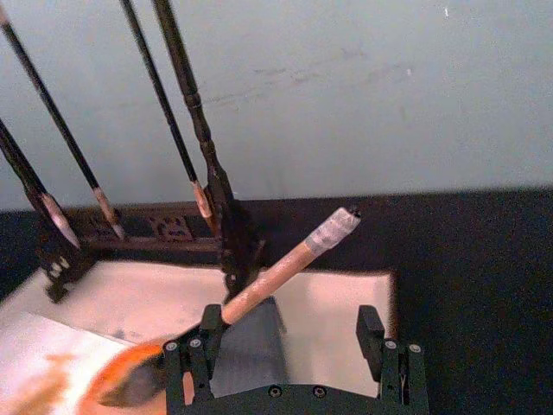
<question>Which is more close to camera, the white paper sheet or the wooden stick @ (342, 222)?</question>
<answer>The wooden stick.</answer>
